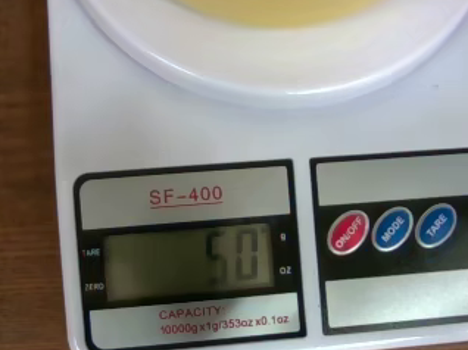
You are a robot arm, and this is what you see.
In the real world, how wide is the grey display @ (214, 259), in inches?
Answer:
Approx. 0.8 inches
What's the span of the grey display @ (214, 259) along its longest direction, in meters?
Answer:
Approx. 0.052 meters
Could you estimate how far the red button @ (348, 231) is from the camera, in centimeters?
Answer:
Approx. 15.2 centimeters
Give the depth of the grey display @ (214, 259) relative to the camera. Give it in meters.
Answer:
Approx. 0.149 meters
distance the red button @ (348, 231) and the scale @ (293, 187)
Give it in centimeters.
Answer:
Approx. 2.2 centimeters
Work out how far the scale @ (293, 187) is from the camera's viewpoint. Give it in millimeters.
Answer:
Approx. 151 millimeters
